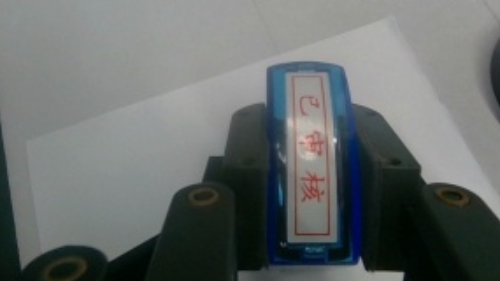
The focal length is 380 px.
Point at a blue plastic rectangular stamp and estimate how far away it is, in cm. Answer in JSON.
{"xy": [313, 178], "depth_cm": 8.4}
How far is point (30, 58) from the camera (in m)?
0.152
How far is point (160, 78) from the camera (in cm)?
14.9
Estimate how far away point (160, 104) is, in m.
0.145
